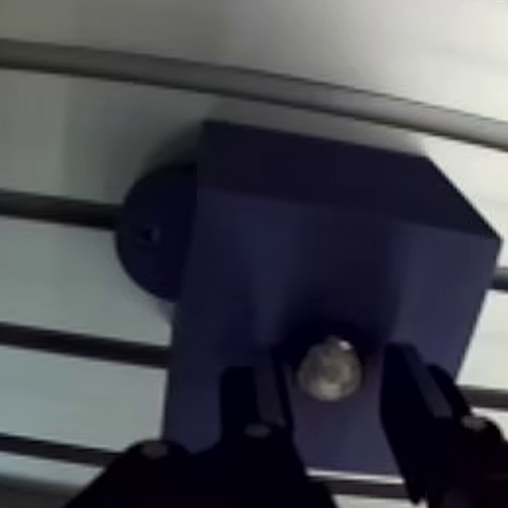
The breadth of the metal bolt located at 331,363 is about 1.5 centimeters.
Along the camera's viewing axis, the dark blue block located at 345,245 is 17.4 centimeters out.
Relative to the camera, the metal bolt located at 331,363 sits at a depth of 17.7 centimeters.
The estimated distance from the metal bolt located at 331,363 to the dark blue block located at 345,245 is 2.8 centimeters.
